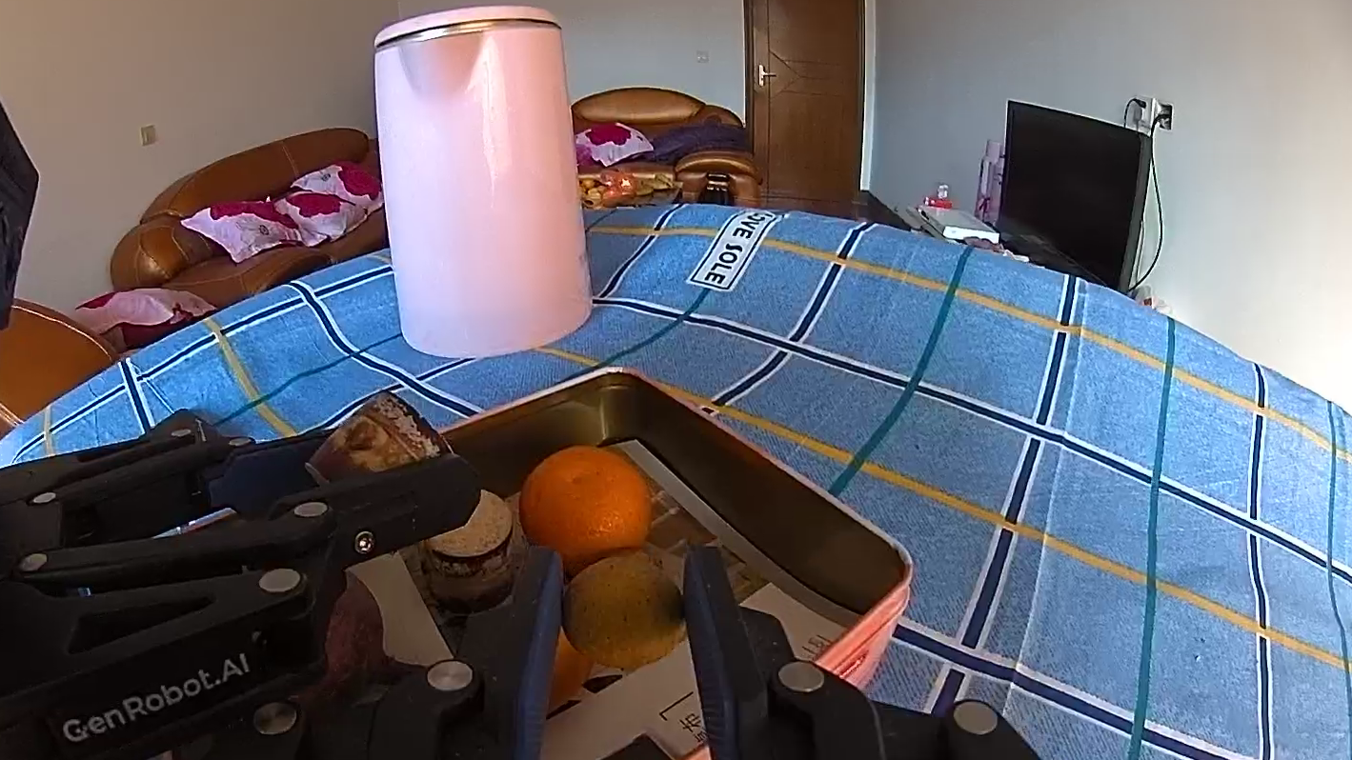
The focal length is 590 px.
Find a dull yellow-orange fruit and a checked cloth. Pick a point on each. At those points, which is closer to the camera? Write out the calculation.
Dull yellow-orange fruit: at (623, 610), depth ~ 11.4 cm
Checked cloth: at (1088, 472), depth ~ 22.4 cm
Depths: 11.4 < 22.4
Closer: dull yellow-orange fruit
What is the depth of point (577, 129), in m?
3.399
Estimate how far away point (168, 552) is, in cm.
7.6
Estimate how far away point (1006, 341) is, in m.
0.286
